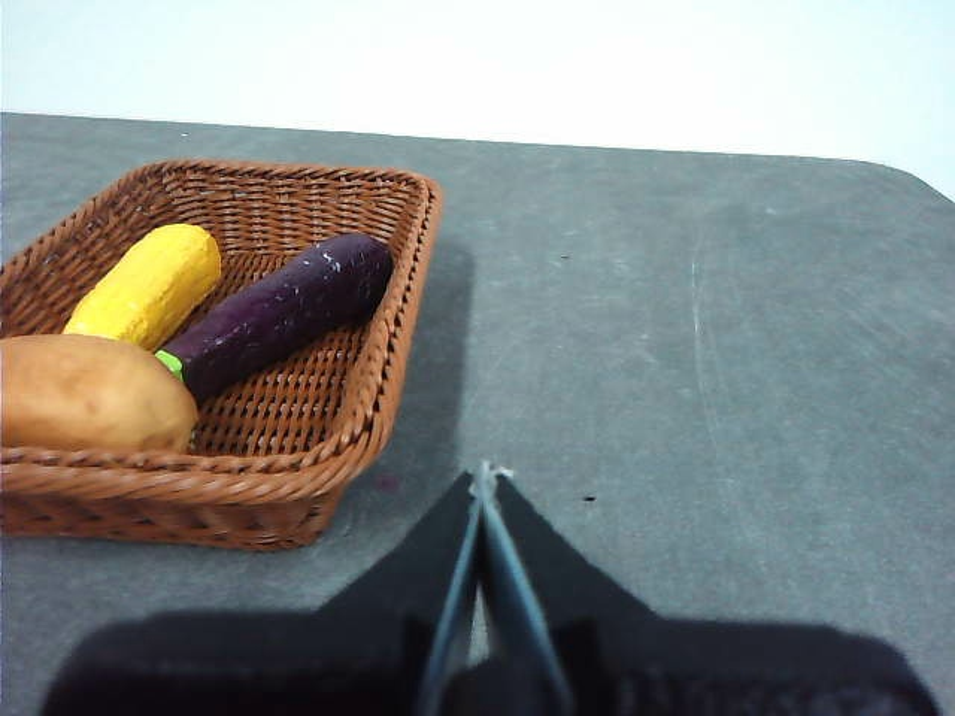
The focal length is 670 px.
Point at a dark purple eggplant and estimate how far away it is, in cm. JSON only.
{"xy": [330, 287], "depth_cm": 34.9}
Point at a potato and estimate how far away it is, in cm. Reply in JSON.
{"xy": [78, 391], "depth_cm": 23.2}
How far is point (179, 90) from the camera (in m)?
0.707
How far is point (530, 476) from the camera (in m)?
0.304
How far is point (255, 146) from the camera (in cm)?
66.4
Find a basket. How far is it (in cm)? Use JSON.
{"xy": [284, 440], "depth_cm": 29.9}
